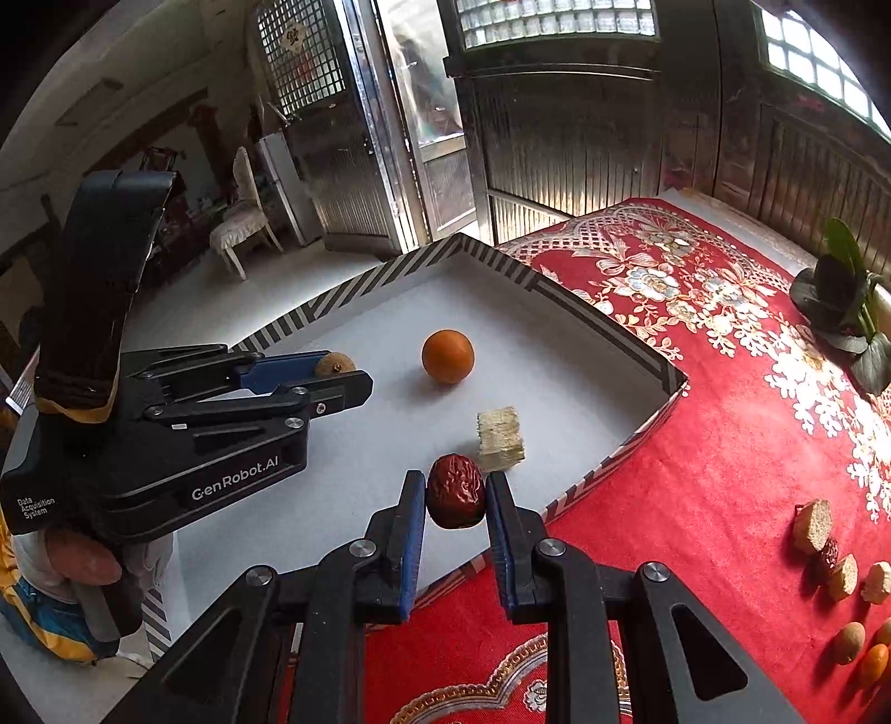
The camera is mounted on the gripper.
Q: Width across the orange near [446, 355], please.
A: 31 mm.
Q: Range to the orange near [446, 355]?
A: 200 mm.
